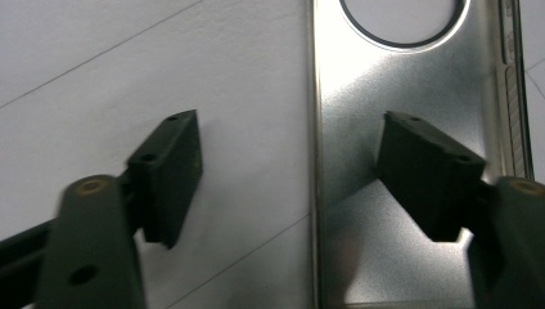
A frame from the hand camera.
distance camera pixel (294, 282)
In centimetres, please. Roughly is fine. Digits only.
10

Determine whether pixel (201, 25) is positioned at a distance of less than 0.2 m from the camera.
yes

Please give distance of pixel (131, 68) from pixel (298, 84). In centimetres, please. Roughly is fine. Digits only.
7

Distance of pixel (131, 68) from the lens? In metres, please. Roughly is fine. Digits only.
0.11

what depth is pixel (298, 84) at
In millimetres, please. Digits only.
110

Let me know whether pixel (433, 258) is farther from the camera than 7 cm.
yes

